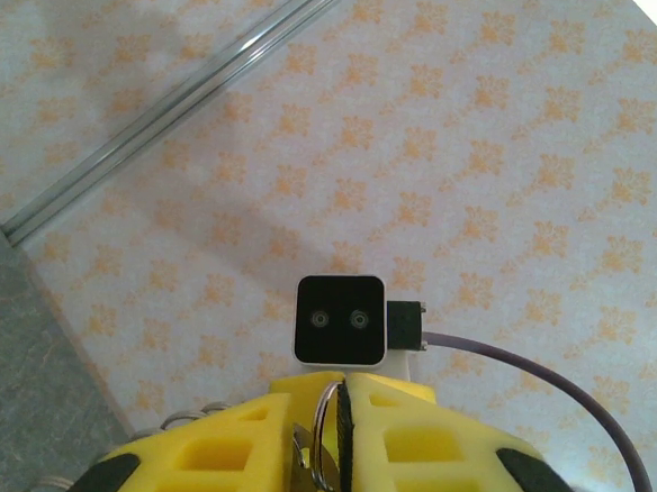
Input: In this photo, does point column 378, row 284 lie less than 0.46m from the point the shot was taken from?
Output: yes
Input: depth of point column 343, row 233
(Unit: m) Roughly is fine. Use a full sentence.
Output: Measured from the camera, point column 343, row 233 is 0.65m away.
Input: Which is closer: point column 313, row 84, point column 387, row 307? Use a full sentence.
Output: Looking at point column 313, row 84 and point column 387, row 307, what sits nearer the lens is point column 387, row 307.
